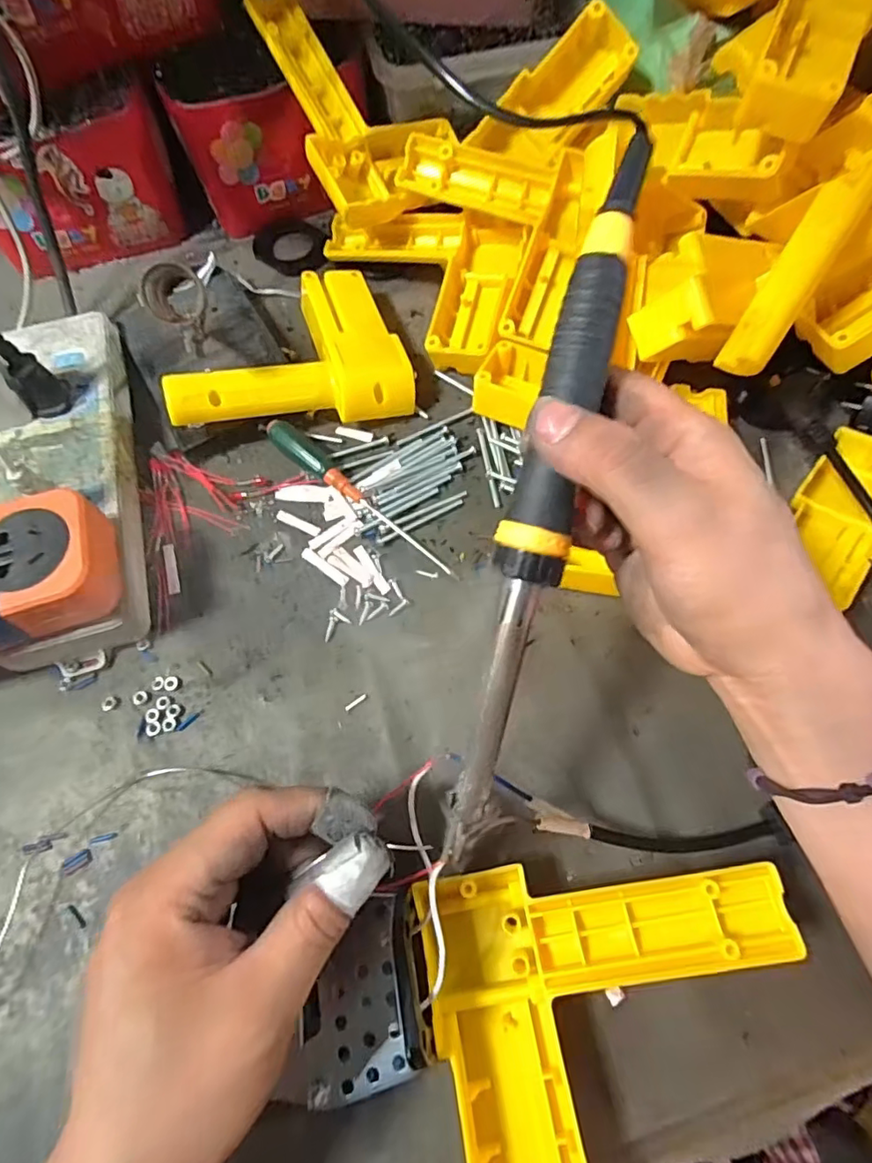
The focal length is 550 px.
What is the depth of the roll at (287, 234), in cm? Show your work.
Edges: (252, 240), (327, 240)
Real size ≈ 5.7 cm
Size in the image = 327 - 252 = 75 px
Distance from the camera = focal length * real size / size in the image = 550 * 5.7 / 75 = 41.8 cm
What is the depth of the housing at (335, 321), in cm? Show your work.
Edges: (161, 378), (415, 373)
Real size ≈ 16.3 cm
Size in the image = sqrt((415 - 161)^2 + (378 - 373)^2) = 254 px
Distance from the camera = focal length * real size / size in the image = 550 * 16.3 / 254 = 35.3 cm
